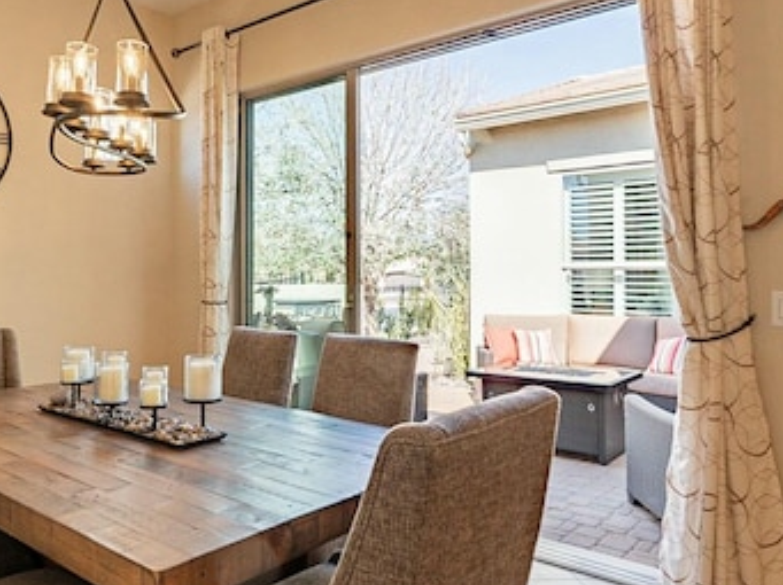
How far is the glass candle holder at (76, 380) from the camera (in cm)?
230.3
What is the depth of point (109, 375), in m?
2.139
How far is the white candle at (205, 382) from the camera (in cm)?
202.7
